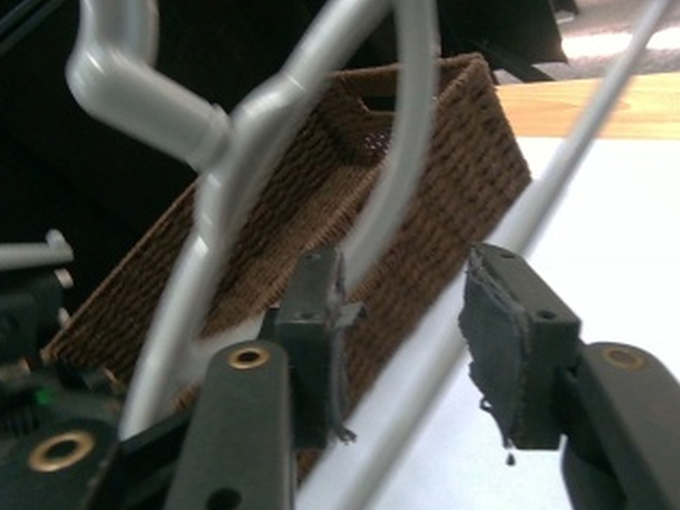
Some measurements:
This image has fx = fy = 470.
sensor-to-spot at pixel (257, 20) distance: 99 centimeters
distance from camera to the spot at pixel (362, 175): 53 centimeters
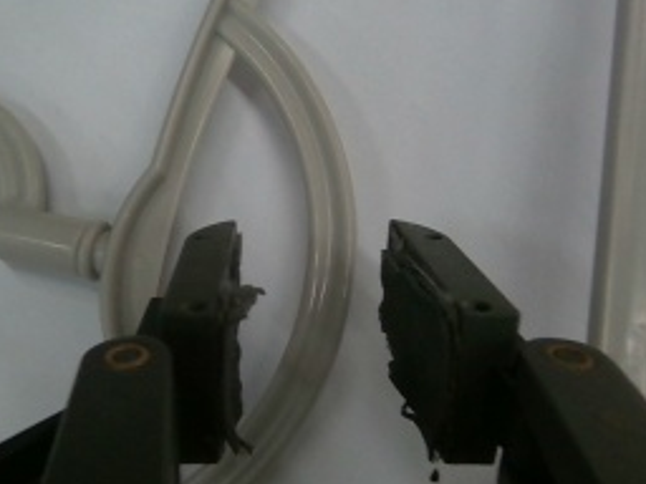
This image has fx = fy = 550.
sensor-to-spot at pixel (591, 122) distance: 13 centimeters
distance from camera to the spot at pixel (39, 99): 13 centimeters
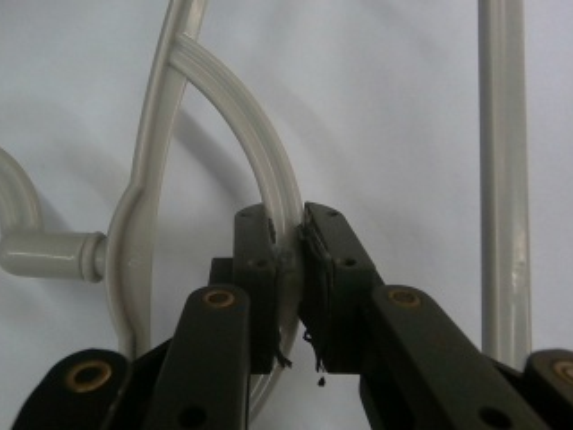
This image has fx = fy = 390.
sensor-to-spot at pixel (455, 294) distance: 14 centimeters
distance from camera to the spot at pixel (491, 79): 10 centimeters
